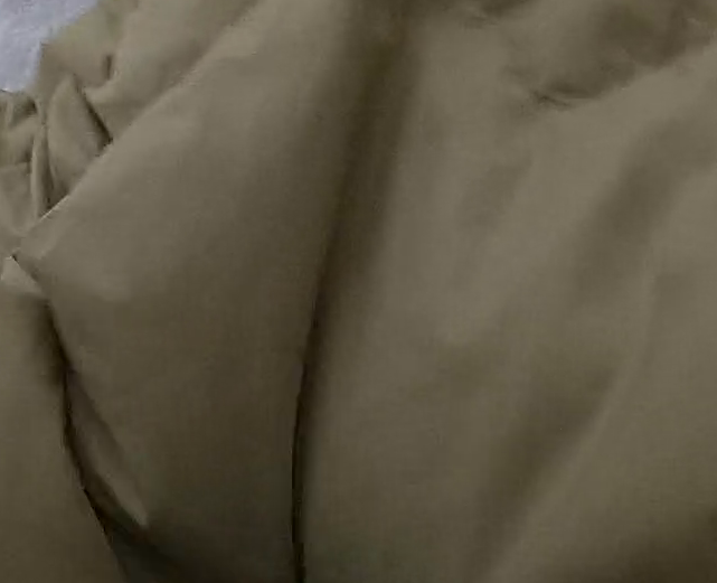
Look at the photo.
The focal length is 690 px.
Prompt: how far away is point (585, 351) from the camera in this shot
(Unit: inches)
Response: approx. 3.1 inches

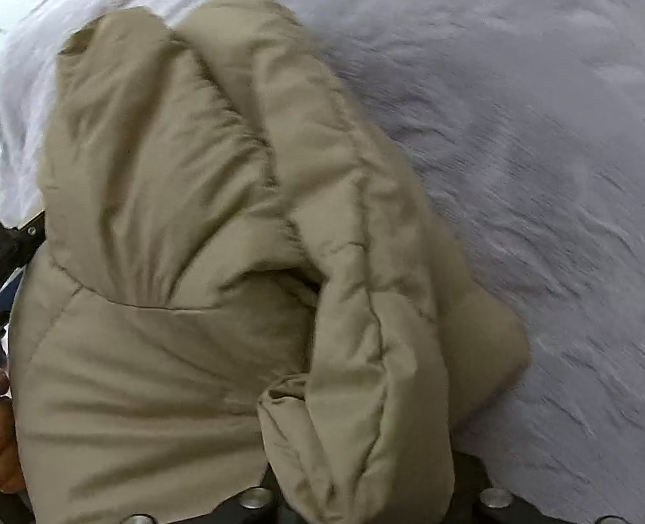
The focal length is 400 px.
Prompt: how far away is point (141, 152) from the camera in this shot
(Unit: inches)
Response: approx. 5.1 inches

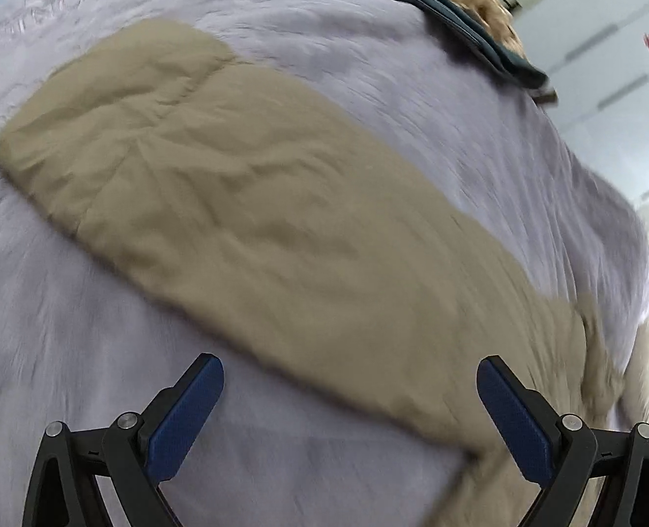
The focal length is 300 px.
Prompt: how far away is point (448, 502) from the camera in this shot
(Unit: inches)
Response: approx. 4.9 inches

